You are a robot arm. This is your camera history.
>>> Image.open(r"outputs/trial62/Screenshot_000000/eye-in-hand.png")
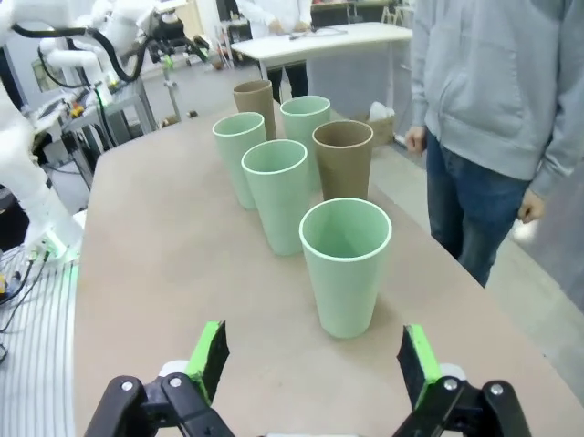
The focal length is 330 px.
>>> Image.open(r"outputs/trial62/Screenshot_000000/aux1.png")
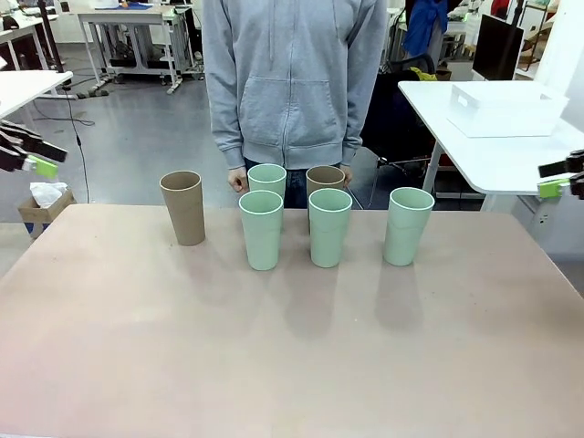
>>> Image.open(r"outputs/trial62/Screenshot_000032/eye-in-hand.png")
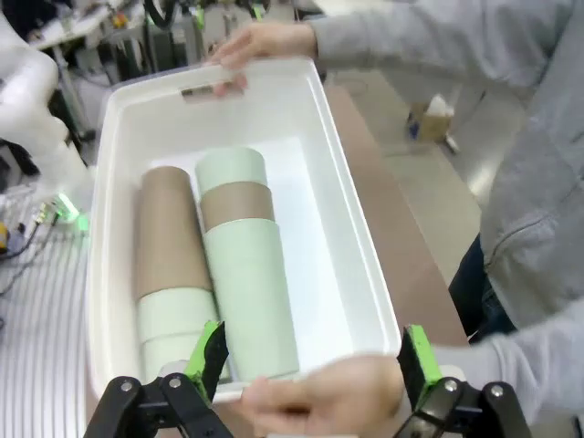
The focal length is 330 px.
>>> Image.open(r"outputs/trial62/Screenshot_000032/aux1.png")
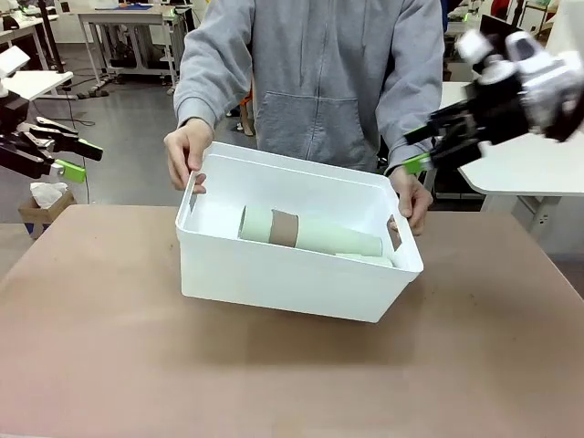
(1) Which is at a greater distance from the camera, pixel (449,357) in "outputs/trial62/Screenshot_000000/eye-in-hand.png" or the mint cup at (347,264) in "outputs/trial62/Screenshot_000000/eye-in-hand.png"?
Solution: pixel (449,357) in "outputs/trial62/Screenshot_000000/eye-in-hand.png"
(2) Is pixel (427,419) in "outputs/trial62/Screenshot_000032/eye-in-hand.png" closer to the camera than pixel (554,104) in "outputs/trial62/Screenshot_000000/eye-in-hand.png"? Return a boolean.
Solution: True
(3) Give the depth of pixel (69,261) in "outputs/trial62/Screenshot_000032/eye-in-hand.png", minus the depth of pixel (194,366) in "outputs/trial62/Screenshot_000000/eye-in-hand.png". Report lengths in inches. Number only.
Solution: 23
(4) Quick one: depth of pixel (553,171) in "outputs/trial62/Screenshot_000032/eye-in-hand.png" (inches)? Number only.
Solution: 13
